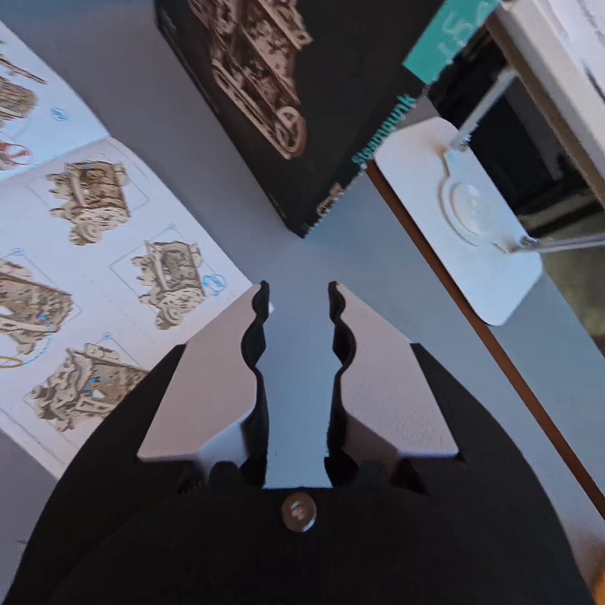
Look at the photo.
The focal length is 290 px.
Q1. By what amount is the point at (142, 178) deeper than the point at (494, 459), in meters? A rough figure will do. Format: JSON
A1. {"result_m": 0.12}

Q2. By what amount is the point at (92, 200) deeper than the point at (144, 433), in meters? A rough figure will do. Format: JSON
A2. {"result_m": 0.10}

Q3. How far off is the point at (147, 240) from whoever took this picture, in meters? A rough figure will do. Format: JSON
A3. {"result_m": 0.18}

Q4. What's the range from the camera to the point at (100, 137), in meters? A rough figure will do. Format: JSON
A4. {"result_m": 0.19}

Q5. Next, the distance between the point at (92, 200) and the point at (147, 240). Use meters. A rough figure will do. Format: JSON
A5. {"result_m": 0.04}

